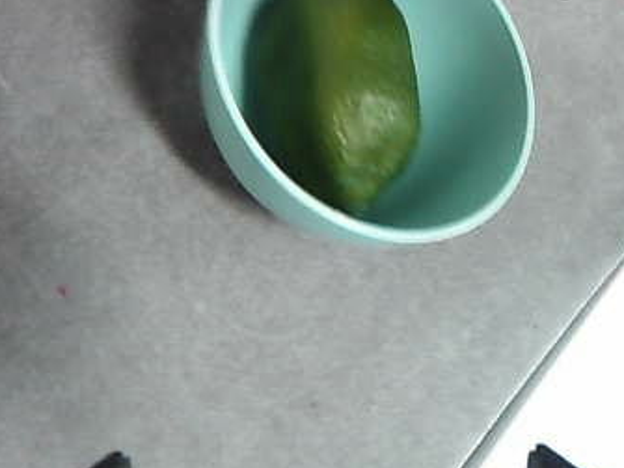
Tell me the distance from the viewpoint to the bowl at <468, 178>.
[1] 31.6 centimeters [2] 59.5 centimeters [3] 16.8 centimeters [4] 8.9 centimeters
[1]
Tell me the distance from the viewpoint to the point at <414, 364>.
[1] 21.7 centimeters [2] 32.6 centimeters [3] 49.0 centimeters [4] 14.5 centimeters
[2]
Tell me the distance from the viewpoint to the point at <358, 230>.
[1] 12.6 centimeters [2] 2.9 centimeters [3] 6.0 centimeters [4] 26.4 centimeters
[4]
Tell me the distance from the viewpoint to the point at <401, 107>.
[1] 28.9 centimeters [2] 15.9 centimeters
[1]
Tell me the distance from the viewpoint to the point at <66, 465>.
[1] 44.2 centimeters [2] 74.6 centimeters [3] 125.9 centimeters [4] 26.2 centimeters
[4]
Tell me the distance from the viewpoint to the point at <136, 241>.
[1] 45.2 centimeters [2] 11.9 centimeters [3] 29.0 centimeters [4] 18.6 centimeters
[3]
